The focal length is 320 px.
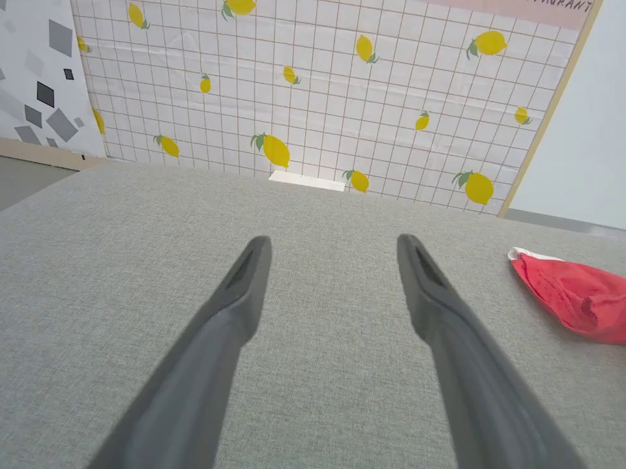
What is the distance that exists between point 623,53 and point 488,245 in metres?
0.849

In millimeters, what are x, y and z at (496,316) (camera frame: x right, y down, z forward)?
(146, 66, 255)

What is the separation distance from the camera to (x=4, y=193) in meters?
0.895

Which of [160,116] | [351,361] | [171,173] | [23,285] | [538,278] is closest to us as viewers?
[351,361]

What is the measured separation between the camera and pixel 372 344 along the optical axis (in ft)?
0.730

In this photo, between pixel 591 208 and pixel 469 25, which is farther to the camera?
pixel 591 208

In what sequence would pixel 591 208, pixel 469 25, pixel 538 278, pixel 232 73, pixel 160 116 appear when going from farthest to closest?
1. pixel 591 208
2. pixel 160 116
3. pixel 232 73
4. pixel 469 25
5. pixel 538 278

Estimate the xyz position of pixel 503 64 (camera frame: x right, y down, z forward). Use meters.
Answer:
(0.409, -0.369, 0.664)

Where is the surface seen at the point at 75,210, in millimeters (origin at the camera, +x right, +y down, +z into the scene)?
(-241, -24, 326)

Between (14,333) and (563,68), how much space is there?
0.946 m

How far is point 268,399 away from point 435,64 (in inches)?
29.50

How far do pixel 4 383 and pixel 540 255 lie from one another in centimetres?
44.2

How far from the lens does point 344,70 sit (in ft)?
2.393

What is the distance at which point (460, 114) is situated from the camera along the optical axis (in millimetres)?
734

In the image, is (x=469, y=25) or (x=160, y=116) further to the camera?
(x=160, y=116)

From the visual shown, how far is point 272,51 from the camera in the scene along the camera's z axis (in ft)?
2.408

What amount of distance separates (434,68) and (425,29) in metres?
0.082

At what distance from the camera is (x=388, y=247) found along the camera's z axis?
316 mm

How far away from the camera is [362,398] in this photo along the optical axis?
7.60 inches

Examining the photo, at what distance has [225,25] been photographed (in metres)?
0.719

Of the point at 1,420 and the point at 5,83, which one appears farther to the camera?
the point at 5,83

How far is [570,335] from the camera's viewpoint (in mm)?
245

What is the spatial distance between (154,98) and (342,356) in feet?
2.914
